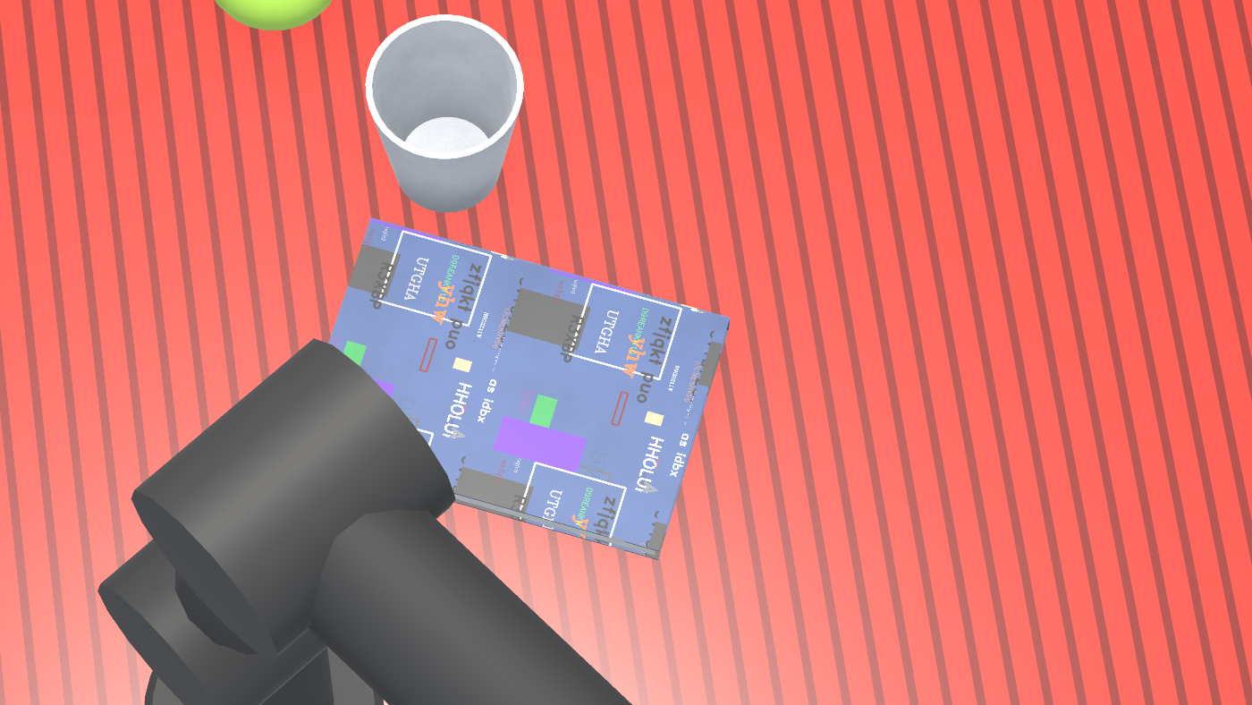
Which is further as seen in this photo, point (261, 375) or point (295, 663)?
point (261, 375)

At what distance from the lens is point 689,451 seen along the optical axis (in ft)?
7.25

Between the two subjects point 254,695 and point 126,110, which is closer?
point 254,695

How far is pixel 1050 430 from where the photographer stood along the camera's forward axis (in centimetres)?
223.2

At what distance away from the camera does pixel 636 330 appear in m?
2.23

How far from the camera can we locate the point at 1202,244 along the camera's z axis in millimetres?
2268

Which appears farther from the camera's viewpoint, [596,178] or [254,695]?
[596,178]

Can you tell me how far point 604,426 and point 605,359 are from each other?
33mm

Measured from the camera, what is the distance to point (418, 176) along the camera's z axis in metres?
2.22

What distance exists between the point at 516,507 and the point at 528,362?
0.233 feet

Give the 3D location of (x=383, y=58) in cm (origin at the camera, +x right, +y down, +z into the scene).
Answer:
(-11.1, -13.4, 220.2)

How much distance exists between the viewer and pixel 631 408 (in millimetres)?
2218

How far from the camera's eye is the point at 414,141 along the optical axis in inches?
89.54

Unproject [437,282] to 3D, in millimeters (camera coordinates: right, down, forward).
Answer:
(-88, -33, 2239)

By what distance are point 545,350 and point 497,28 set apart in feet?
0.56

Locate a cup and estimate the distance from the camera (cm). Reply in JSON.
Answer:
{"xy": [445, 108], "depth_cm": 227.2}

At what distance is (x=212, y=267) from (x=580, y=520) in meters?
0.22

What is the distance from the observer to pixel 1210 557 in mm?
2211
